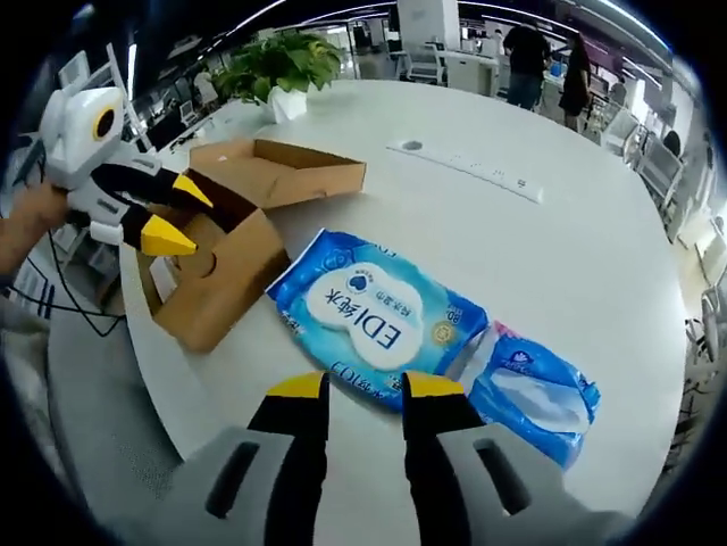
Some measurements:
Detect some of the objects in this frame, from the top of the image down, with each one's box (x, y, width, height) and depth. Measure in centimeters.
- office chair: [179, 100, 19, 27], 333.5 cm
- brown cardboard box: [137, 140, 229, 213], 20.6 cm
- white power strip: [386, 141, 158, 63], 30.5 cm
- blue wet wipes pack: [266, 230, 221, 180], 19.2 cm

